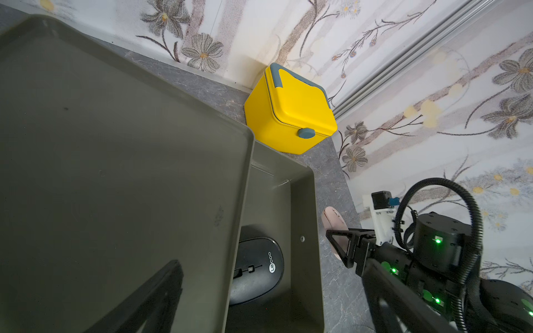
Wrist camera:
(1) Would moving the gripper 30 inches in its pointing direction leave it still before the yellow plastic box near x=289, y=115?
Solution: no
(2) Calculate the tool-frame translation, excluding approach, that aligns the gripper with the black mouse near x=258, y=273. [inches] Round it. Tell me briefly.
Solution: Go 1 inch to the left and 4 inches down.
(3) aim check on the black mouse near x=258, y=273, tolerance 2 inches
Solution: no
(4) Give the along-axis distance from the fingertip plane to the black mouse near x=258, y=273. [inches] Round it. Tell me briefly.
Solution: 3 inches more.
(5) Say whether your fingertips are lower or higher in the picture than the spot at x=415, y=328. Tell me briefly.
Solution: In the picture, the fingertips appear higher than the spot at x=415, y=328.
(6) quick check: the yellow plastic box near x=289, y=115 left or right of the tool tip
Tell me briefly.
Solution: The yellow plastic box near x=289, y=115? right.
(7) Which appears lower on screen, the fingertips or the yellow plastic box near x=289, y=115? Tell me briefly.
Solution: The fingertips are lower in the photo.
